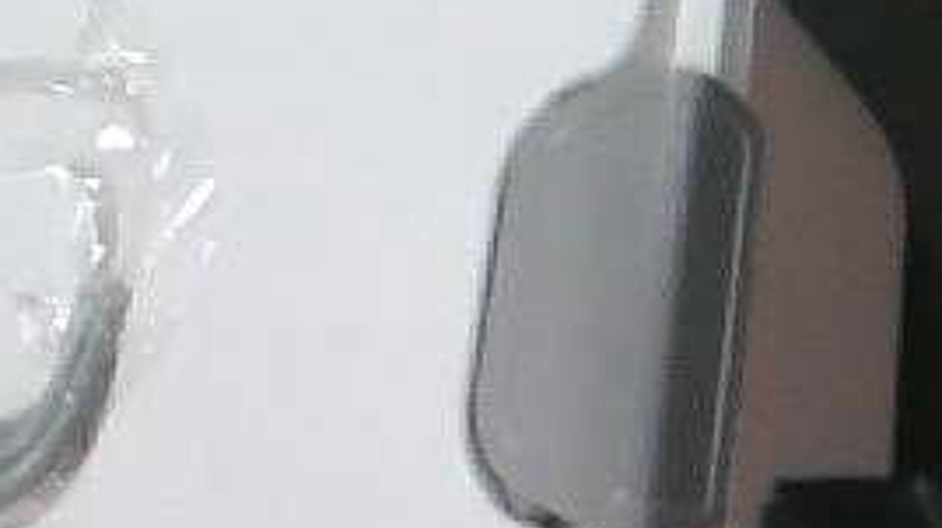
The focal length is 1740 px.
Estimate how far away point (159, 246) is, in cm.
30.9
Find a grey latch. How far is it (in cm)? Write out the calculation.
Location: (625, 222)
Opposite edges: (590, 527), (639, 68)
Apparent span = √((639 - 590)² + (527 - 68)²) = 462 px
Actual span ≈ 6.9 cm
Distance from the camera = focal length × actual span / apparent span = 1740 × 6.9 / 462 = 26.0 cm
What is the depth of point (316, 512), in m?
0.269
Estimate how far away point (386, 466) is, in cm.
26.4
